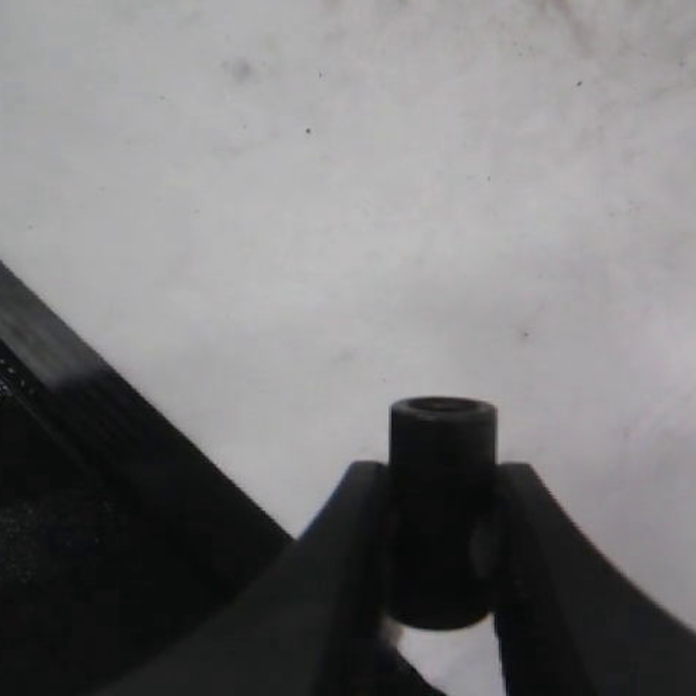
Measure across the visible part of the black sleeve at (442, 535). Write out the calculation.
Physical size ≈ 3.5 cm
Edges: (441, 630), (444, 398)
Apparent size = √((444 - 441)² + (630 - 398)²) = 232 px
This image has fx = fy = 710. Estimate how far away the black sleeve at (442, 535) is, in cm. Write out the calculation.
Depth = focal length × physical size / apparent size = 710 × 3.5 / 232 = 10.7 cm
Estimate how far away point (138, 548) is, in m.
0.293
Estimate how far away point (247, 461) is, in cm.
29.5
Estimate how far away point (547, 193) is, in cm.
29.0
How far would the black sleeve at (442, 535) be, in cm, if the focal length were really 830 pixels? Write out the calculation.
Depth = focal length × physical size / apparent size = 830 × 3.5 / 232 = 12.5 cm
